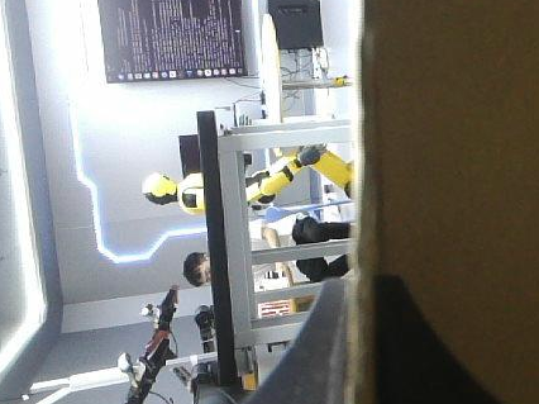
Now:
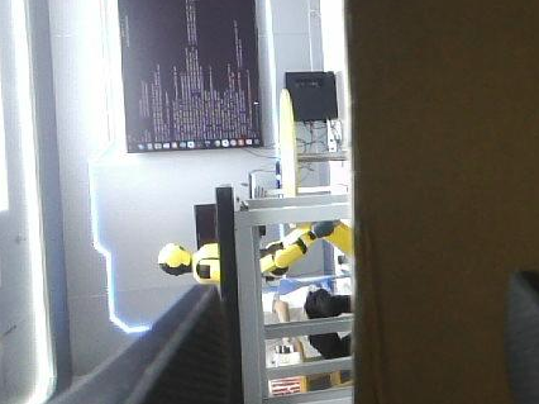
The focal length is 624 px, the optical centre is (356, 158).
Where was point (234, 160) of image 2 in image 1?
[218, 90]
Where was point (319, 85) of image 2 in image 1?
[303, 11]
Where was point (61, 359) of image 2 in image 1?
[51, 288]
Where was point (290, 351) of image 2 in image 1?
[278, 276]
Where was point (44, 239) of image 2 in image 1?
[27, 172]
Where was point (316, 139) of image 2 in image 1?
[301, 68]
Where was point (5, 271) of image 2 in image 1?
out of view
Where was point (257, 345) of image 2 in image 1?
[244, 267]
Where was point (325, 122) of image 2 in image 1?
[310, 50]
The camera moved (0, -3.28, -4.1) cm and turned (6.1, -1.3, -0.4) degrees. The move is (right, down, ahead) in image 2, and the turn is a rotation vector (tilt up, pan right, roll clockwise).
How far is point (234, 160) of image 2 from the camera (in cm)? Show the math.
Same point in image 1: (218, 90)
Lens distortion: small
With the camera's turn undone = (218, 90) rotated by (-6.1, 1.3, 0.4) degrees = (234, 156)
Parallax in y = 156 - 160 = -4 px, too small to triangulate
Estimated depth ~ 516.5 cm
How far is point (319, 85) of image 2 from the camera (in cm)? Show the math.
Same point in image 1: (303, 11)
Lens distortion: small
With the camera's turn undone = (303, 11) rotated by (-6.1, 1.3, 0.4) degrees = (319, 80)
Parallax in y = 80 - 85 = -5 px, too small to triangulate
Estimated depth ~ 529.2 cm
